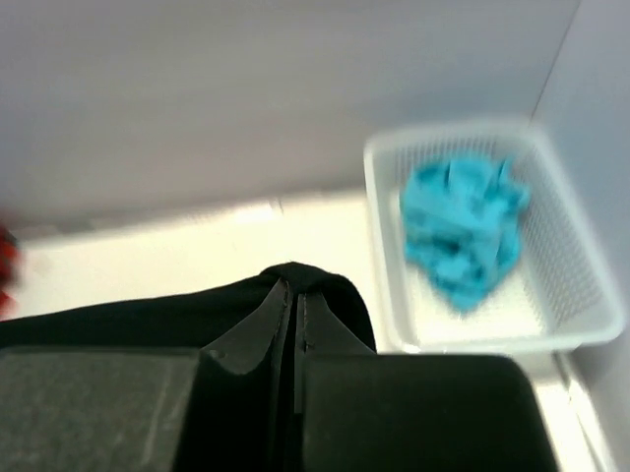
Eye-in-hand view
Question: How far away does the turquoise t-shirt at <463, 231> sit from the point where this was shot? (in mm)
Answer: 511 mm

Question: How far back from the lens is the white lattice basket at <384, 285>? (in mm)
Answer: 476 mm

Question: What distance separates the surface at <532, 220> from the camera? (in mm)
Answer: 558 mm

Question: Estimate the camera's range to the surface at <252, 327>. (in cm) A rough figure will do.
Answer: 9 cm

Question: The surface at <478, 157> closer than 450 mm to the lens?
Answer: nope

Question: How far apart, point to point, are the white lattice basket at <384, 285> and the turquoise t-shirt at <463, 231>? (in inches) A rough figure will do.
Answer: 5 in

